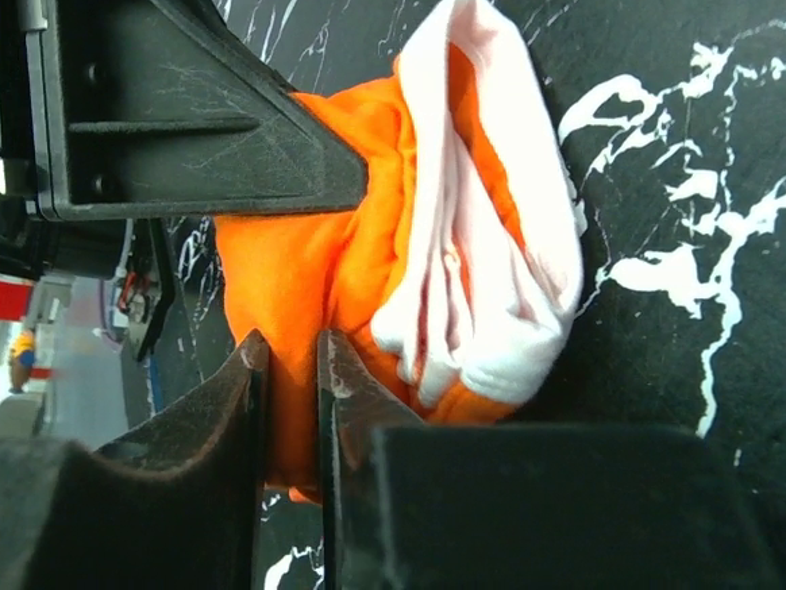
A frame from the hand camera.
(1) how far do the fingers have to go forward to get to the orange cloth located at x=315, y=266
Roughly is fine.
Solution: 12 mm
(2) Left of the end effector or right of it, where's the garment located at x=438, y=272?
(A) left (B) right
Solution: B
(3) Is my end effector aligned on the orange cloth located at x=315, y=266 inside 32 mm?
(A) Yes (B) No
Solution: A
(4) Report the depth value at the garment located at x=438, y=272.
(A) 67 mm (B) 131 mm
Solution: B
